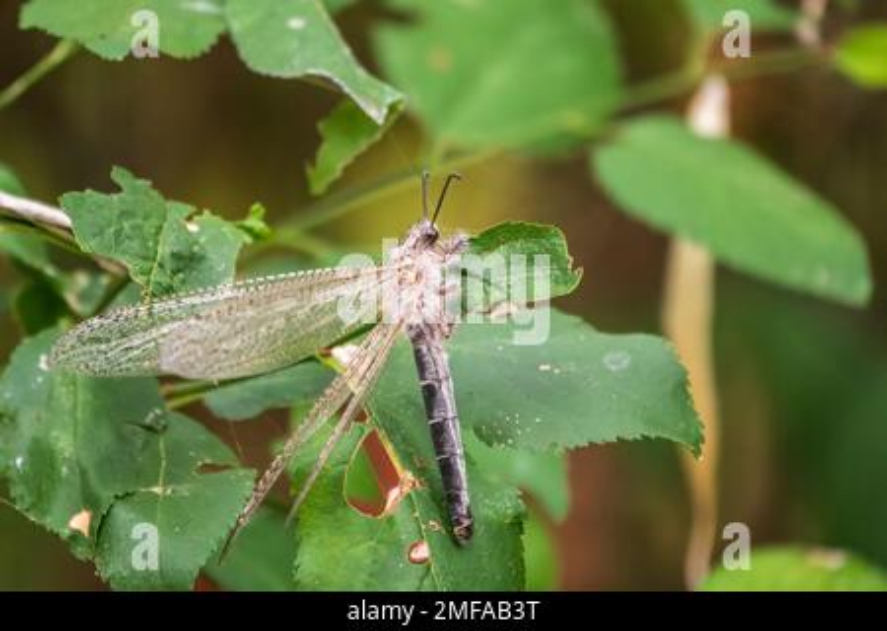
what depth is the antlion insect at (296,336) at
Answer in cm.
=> Approx. 24.4 cm
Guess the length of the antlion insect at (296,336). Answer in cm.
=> Approx. 4.7 cm
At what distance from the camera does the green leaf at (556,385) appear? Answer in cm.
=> Approx. 24.2 cm
